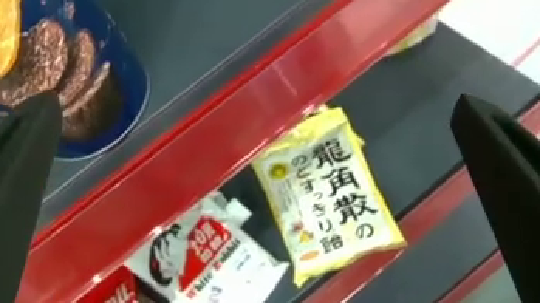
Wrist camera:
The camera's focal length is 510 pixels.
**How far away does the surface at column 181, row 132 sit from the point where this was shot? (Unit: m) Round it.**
It's roughly 0.23 meters from the lens.

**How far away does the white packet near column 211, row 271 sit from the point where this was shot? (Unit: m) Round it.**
It's roughly 0.60 meters from the lens.

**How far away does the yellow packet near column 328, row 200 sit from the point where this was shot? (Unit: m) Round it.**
It's roughly 0.62 meters from the lens.

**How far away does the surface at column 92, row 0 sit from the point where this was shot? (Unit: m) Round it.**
It's roughly 0.19 meters from the lens.

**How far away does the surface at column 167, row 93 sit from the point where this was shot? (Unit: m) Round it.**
It's roughly 0.23 meters from the lens.

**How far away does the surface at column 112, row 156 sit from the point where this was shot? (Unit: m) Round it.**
It's roughly 0.23 meters from the lens.

